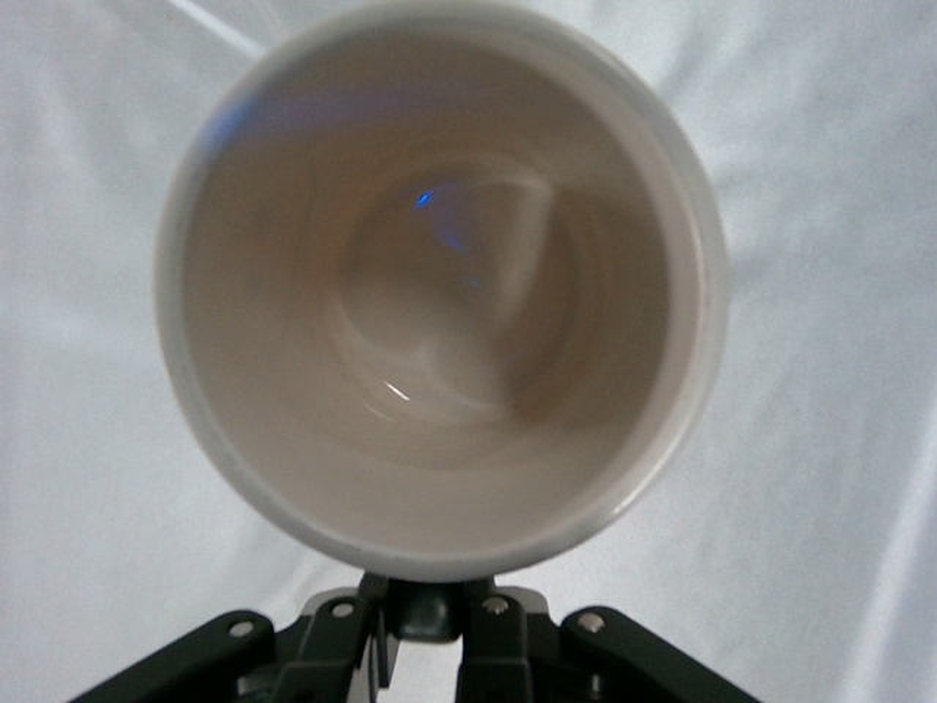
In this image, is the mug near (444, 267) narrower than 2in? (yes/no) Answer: no
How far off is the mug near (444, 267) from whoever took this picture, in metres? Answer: Somewhere near 0.177m.
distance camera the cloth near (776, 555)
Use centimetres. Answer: It's 27.6cm away.
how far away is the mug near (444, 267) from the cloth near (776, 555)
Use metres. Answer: 0.226m
